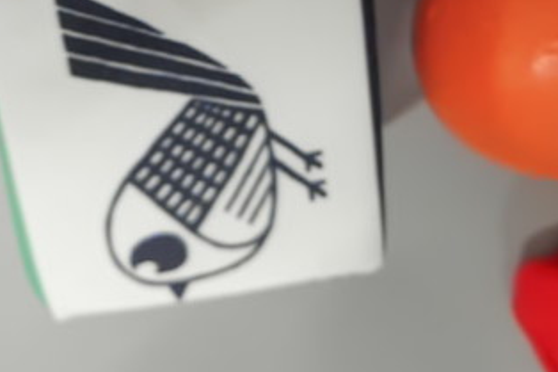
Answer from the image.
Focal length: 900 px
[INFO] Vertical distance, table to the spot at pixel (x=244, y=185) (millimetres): 79
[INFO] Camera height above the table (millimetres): 260
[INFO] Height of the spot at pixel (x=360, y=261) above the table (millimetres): 79
